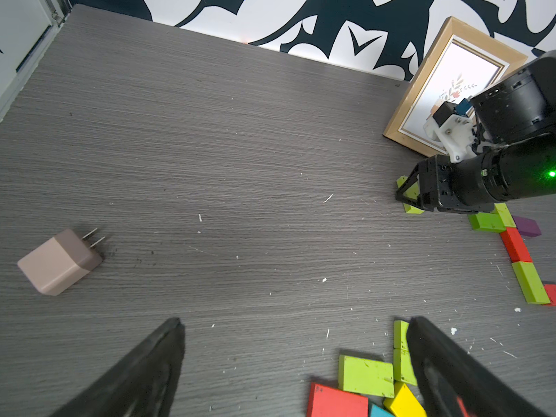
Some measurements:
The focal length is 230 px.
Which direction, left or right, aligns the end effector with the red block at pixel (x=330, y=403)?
Right.

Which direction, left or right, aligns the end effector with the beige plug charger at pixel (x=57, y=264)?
Left.

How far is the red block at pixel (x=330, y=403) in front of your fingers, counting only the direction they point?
5.9 centimeters.

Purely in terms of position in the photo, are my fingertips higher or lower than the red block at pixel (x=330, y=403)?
Higher.

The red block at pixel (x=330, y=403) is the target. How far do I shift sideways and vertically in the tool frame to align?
3.8 centimeters right and 18.5 centimeters down.

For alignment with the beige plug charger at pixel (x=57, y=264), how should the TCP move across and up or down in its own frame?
21.9 centimeters left and 6.0 centimeters down.

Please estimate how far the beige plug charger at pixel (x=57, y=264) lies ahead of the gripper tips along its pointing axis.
10.6 centimeters.

